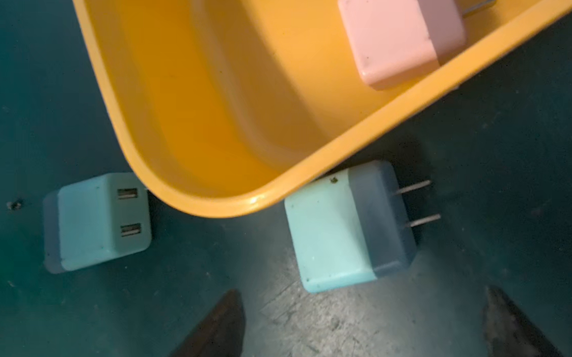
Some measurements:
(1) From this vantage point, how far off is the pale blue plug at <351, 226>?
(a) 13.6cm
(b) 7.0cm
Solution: (a)
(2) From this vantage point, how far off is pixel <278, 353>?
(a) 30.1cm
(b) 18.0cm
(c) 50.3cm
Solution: (b)
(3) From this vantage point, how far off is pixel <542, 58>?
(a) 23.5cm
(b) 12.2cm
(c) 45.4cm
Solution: (b)
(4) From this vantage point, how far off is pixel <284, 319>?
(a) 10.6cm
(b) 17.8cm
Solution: (b)
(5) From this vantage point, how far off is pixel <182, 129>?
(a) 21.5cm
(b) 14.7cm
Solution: (b)
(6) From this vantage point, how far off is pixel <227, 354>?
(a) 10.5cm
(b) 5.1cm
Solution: (a)
